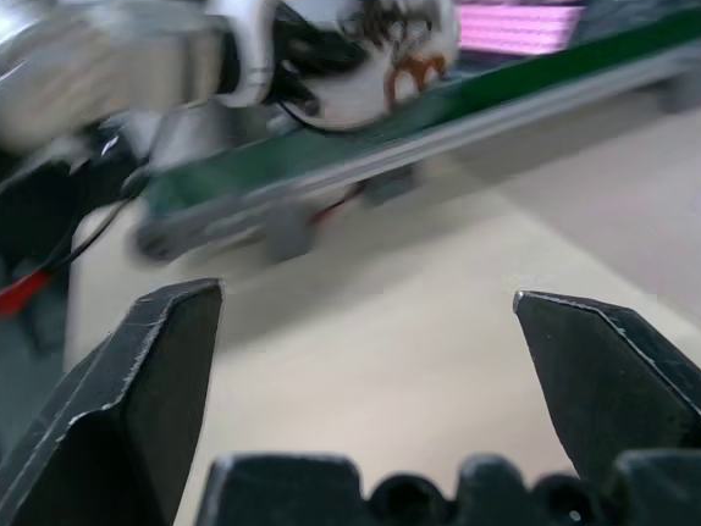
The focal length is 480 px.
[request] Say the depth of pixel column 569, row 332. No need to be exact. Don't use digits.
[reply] Nine centimetres
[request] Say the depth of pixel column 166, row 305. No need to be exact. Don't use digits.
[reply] Seven centimetres
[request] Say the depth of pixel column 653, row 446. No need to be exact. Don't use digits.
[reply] Seven centimetres
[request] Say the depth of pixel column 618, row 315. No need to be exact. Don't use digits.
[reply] Eight centimetres
